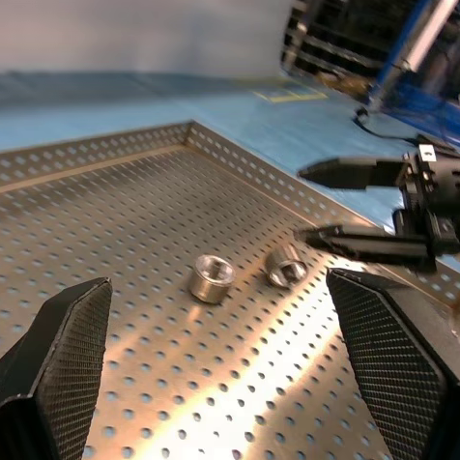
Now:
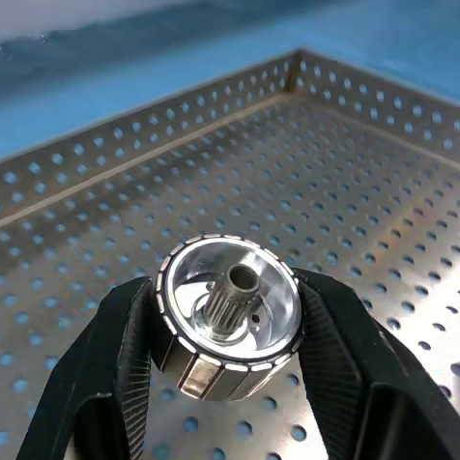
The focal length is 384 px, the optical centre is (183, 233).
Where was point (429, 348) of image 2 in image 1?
[244, 268]
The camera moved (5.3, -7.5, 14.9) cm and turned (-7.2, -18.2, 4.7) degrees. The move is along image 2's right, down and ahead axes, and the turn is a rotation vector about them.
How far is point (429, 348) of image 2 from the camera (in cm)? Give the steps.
Same point in image 1: (244, 268)
Lens distortion: small
Without the rotation = (244, 268) rotated by (7.2, 18.2, -4.7) degrees = (381, 209)
Shift in y = 209 - 348 = -139 px
Pixels from centre = 209 - 233 = -24 px
Depth = (focal length * move down - pixels from centre * move ahead) / shift = (384 * (-7.5) - (-24) * 14.9) / (-139) = (-2880 - (-357.6)) / (-139) = -2522.4 / (-139) = 18.1 cm
